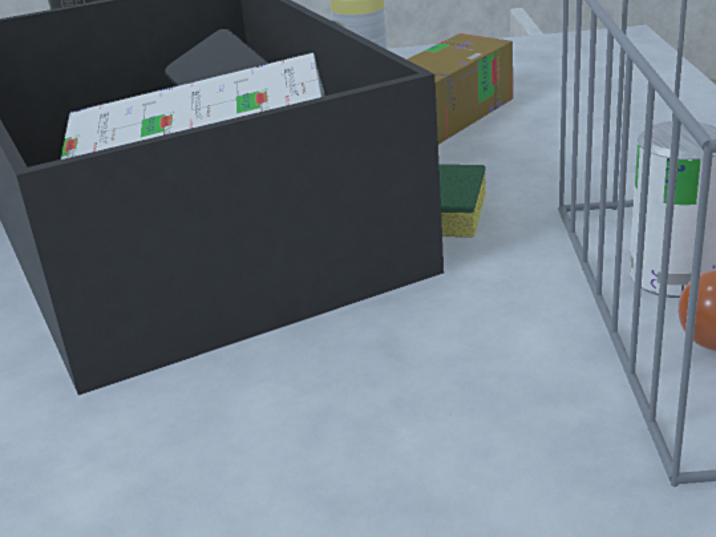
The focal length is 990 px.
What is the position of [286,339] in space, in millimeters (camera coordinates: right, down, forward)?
(-54, 53, 744)

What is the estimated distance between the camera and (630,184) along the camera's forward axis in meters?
0.926

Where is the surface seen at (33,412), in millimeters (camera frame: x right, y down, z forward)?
(-223, 100, 692)

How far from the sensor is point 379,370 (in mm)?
700

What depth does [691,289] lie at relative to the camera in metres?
0.506

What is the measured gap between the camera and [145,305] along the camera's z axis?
699 mm

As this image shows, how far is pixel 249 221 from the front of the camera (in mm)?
708

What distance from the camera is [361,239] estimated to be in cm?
75.9

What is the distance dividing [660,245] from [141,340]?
1.267 ft

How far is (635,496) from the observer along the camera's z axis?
568 mm

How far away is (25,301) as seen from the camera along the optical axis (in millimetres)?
828

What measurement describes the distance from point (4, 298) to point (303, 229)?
0.279 meters

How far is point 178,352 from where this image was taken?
2.386 feet

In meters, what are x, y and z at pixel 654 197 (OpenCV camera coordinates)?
(0.217, -0.052, 0.714)

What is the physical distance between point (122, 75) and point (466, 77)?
358mm

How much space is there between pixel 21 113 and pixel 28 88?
26 mm
